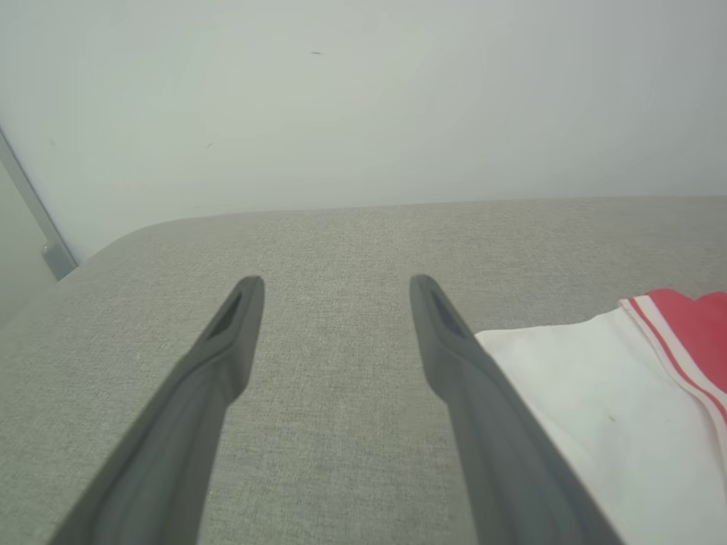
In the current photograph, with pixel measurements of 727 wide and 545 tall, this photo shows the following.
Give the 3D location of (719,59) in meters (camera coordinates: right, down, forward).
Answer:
(0.485, -0.290, 0.480)

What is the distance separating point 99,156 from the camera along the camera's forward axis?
646 millimetres

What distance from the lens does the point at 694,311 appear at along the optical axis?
225 millimetres

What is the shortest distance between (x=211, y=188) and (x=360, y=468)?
0.61 meters

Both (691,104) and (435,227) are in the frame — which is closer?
(435,227)

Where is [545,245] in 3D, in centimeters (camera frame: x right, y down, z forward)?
(15.9, -2.4, 32.6)

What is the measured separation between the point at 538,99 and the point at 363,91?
0.840 ft

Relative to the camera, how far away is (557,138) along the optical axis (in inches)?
22.11

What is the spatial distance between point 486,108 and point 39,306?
61.1cm

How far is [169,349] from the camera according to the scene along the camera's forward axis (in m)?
0.26

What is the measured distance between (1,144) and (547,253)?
915 millimetres

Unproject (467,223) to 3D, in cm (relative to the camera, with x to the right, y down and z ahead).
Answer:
(10.6, -5.1, 38.3)

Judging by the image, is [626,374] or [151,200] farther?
[151,200]

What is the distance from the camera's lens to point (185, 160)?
638 millimetres

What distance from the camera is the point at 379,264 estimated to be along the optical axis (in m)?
0.33

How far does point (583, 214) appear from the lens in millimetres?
373

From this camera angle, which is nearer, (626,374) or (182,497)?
(182,497)

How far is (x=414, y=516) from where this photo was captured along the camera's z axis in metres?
0.17

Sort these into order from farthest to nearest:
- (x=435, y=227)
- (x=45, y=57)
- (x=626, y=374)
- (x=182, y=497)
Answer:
1. (x=45, y=57)
2. (x=435, y=227)
3. (x=626, y=374)
4. (x=182, y=497)

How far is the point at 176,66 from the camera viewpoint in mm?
545

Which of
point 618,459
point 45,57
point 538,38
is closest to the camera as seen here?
point 618,459

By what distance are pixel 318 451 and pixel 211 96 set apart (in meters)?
0.57

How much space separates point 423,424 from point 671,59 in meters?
0.61
